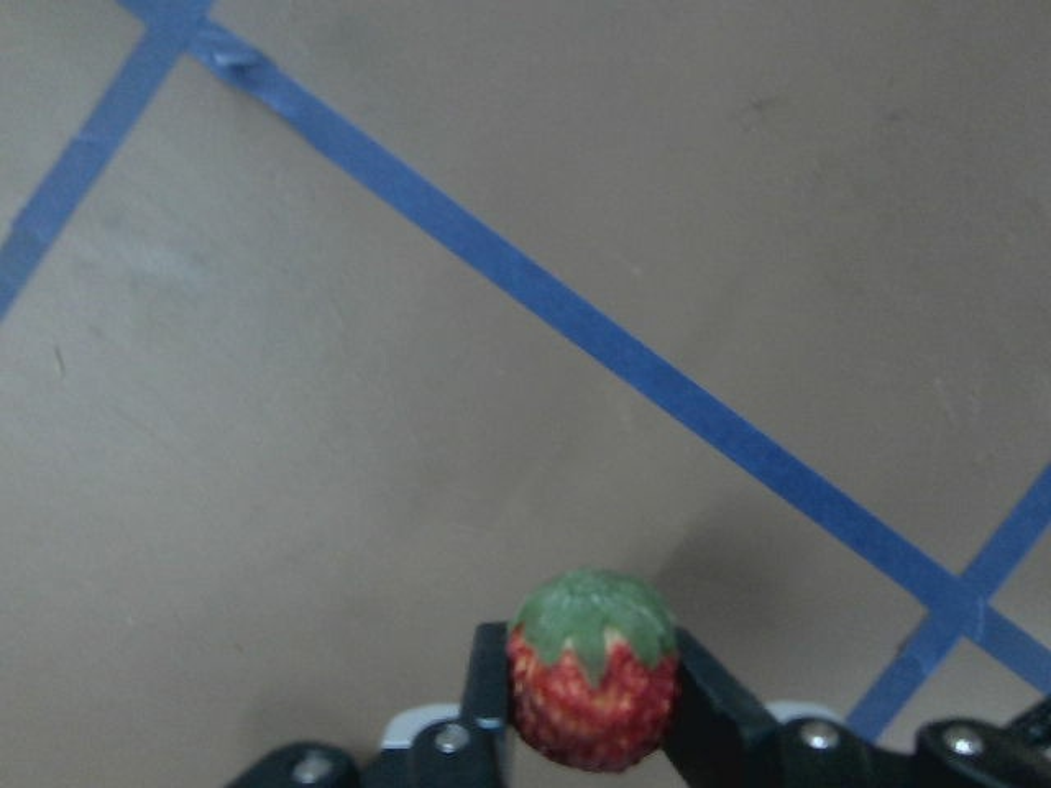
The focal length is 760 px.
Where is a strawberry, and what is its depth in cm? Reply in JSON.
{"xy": [593, 657], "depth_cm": 12.3}
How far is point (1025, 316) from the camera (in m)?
0.183
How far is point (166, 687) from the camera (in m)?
0.195
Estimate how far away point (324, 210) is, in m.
0.184
